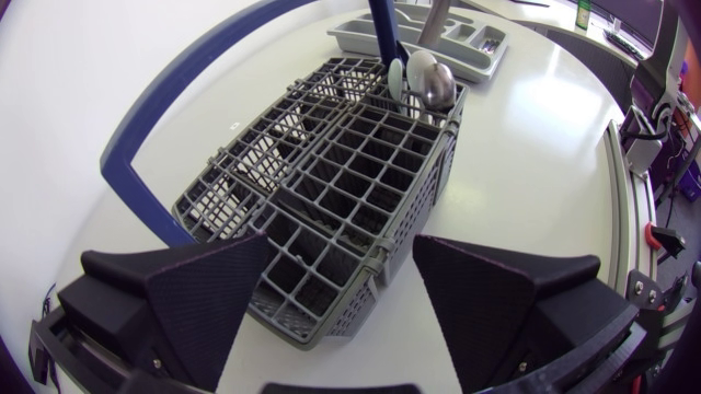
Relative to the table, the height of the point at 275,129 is 117 mm.
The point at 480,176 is 0 mm above the table.
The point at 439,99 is 126 mm above the table.
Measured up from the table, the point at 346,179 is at 113 mm.
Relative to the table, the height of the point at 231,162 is 115 mm.
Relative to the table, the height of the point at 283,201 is 116 mm.
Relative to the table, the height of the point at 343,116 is 121 mm.
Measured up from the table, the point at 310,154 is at 120 mm.
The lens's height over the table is 232 mm.
